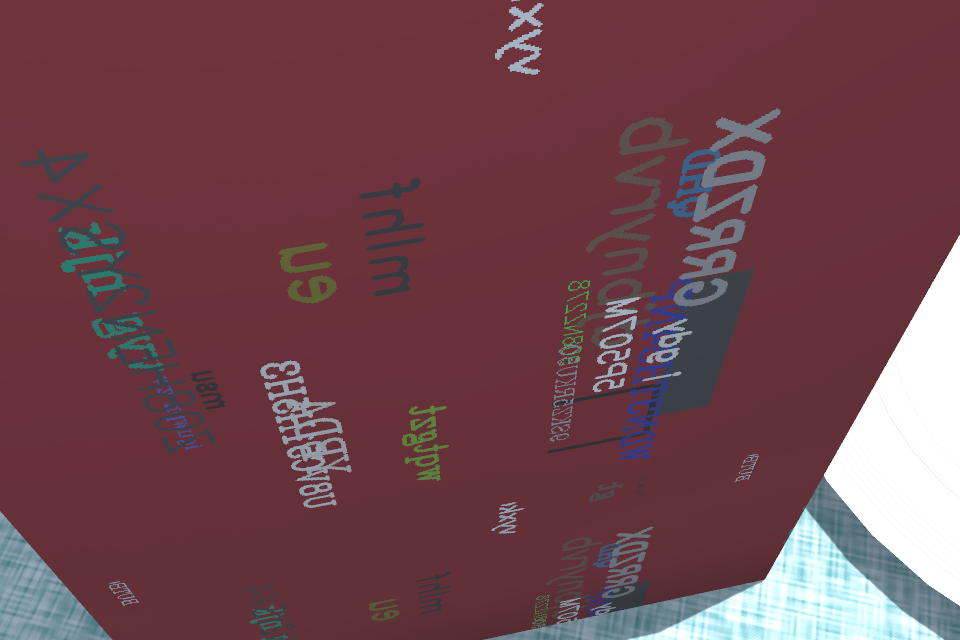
**Pick the farther one: the point at <286, 481> or the point at <643, 584>.**
point at <643, 584>

**The point at <956, 1> to the point at <643, 584>, how far (inches)? Just the number.**
6.8

**Which has the larger depth value, the point at <956, 1> or the point at <465, 511>?**
point at <465, 511>

**Where along the depth axis is the point at <612, 524>, counting from the camera (inches)? Just the number.**
9.1

**Quick one: the point at <704, 476> or the point at <83, 613>, which is farther out from the camera?**
point at <83, 613>

**I need the actual distance from the point at <83, 613> to the point at <286, 481>, not the on-screen one. Answer in inches. Just the number.**
5.0

